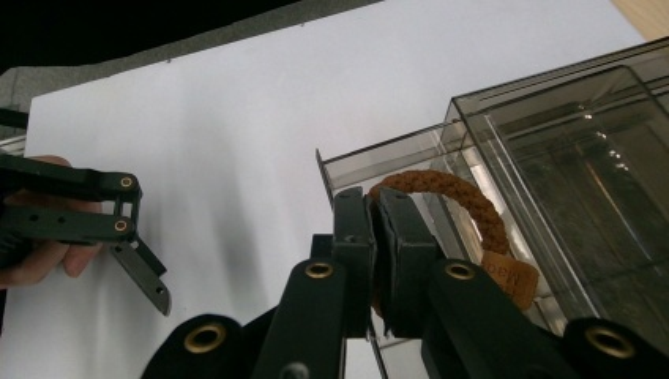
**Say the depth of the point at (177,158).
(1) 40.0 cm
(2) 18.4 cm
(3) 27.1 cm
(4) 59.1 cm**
(3) 27.1 cm

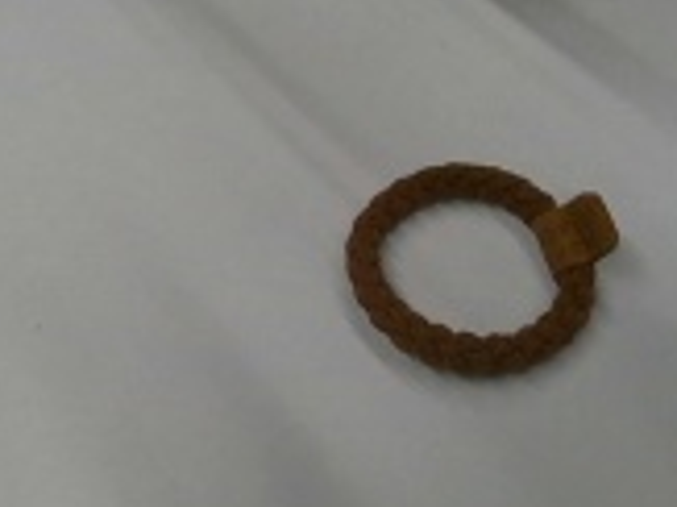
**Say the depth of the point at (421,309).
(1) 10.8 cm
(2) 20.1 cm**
(2) 20.1 cm

